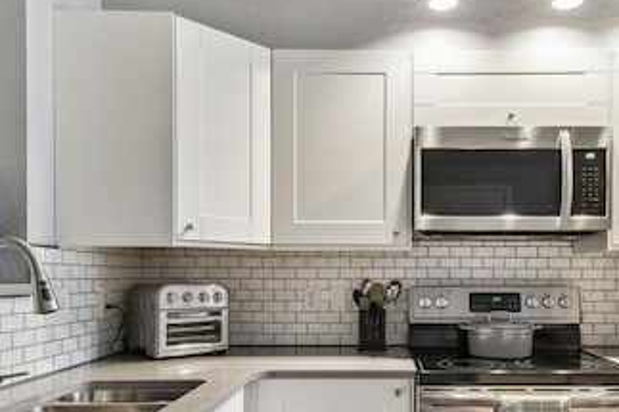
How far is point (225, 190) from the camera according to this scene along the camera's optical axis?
242 cm

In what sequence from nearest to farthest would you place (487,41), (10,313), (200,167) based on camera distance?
(10,313) → (200,167) → (487,41)

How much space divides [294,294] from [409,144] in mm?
843

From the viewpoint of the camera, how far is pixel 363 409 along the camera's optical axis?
215 cm

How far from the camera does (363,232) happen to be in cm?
254

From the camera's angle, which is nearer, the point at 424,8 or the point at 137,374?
the point at 137,374

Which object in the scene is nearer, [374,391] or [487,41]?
[374,391]

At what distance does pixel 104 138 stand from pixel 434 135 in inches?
47.9

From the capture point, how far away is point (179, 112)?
230cm

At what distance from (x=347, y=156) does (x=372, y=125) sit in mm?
159

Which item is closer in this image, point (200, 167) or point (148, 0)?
point (200, 167)

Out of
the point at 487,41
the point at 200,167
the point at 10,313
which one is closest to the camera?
the point at 10,313

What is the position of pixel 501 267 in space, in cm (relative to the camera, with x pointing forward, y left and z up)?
(276, -87, -28)

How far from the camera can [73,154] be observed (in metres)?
2.27

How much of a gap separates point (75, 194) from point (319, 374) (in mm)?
1052

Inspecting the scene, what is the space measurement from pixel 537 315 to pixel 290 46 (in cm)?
160

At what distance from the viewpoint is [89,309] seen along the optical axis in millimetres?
2408

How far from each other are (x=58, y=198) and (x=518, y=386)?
5.64ft

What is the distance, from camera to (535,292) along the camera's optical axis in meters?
2.68

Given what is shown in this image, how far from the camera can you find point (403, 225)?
99.7 inches

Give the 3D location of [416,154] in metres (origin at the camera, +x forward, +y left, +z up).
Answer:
(2.47, -0.43, 0.20)

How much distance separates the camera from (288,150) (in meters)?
2.59

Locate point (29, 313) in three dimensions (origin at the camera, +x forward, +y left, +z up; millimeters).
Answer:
(1976, 858, -337)
